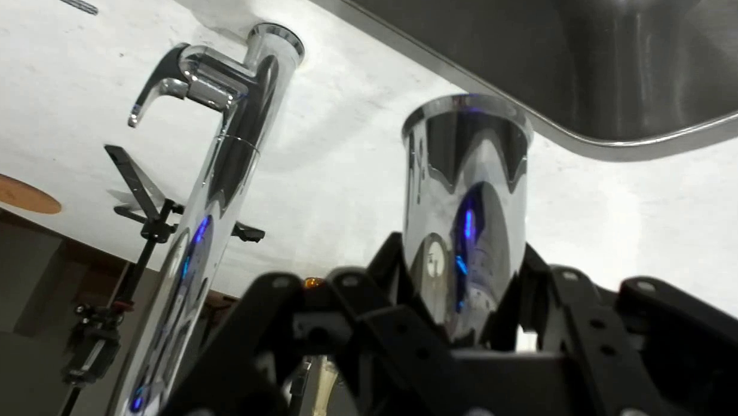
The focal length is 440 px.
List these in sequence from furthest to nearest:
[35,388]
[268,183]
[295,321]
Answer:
[35,388] → [268,183] → [295,321]

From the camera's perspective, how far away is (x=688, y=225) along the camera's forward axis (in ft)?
1.770

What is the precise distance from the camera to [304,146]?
563 mm

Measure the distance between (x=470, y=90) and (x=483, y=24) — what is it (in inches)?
2.91

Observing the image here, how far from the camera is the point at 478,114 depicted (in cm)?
13.8

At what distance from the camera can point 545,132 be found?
0.446m

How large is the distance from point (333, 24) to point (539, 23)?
0.795 feet

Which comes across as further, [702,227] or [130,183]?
[130,183]

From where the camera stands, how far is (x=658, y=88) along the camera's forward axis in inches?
17.60

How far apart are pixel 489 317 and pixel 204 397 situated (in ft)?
0.249

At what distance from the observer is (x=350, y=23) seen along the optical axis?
1.199 feet

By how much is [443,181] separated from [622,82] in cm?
43.4

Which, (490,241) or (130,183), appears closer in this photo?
(490,241)

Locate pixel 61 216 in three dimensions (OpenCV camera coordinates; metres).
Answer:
(-0.816, 0.022, 1.161)

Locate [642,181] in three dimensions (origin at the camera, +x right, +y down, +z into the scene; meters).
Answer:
(0.296, -0.029, 0.477)

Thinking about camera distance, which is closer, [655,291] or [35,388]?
[655,291]

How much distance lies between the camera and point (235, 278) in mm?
1416

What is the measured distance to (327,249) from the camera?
93.8 cm

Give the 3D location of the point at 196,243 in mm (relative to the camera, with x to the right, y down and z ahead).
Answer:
(-117, 24, 298)

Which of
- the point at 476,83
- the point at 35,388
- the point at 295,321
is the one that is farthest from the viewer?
the point at 35,388

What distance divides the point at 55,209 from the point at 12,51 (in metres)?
0.733

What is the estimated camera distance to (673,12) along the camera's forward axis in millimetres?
472

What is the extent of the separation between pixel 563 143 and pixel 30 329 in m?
6.599
